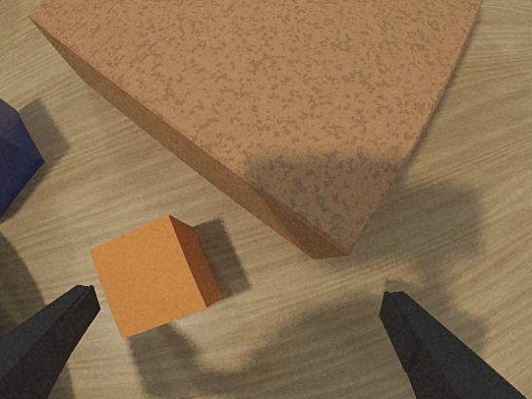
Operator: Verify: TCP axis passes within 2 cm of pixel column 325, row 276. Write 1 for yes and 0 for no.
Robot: 0
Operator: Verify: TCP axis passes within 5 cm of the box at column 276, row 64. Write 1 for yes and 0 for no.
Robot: 0
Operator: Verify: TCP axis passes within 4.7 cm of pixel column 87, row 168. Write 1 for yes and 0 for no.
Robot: 0
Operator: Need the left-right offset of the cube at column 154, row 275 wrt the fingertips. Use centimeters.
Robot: I'd say 2.1 cm left.
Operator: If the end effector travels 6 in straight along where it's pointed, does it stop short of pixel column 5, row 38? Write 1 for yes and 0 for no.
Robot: 0
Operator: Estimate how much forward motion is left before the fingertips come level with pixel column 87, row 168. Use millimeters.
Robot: Approximately 40 mm.
